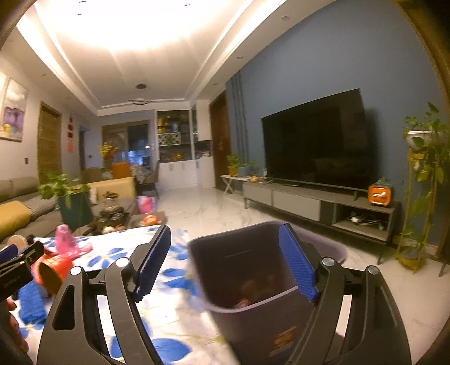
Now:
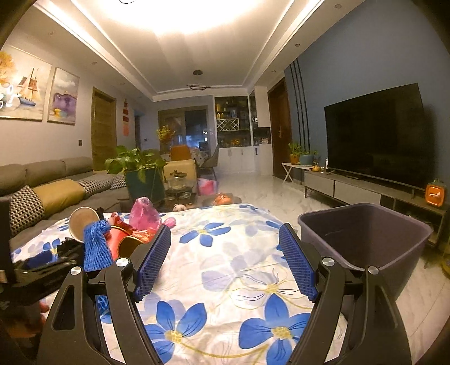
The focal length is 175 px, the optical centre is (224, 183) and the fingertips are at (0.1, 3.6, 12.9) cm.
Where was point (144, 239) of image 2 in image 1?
[54, 264]
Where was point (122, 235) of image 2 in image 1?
[41, 260]
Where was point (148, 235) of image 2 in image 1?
[59, 260]
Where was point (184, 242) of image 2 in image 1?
[90, 266]
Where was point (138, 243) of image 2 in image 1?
[48, 266]
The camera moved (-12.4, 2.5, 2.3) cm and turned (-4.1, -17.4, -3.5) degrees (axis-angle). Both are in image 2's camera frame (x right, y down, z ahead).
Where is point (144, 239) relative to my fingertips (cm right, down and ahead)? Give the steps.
Match in image 1: (54, 264)
Lens distortion: too large to triangulate
Depth by eye ≈ 23.3 cm
Right of the camera ≈ -12.1 cm
Down from the camera ≈ 8.4 cm
Offset = (right, down, depth) − fingertips = (-12.1, 8.4, 23.3) − (0.1, 3.6, 12.9) = (-12.2, 4.8, 10.4) cm
Between the fingers? no
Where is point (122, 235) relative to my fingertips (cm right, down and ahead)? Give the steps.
Match in image 1: (41, 260)
Lens distortion: too large to triangulate
Depth by eye ≈ 26.7 cm
Right of the camera ≈ -18.7 cm
Down from the camera ≈ 9.5 cm
Offset = (right, down, depth) − fingertips = (-18.7, 9.5, 26.7) − (0.1, 3.6, 12.9) = (-18.8, 5.9, 13.8) cm
Between the fingers? no
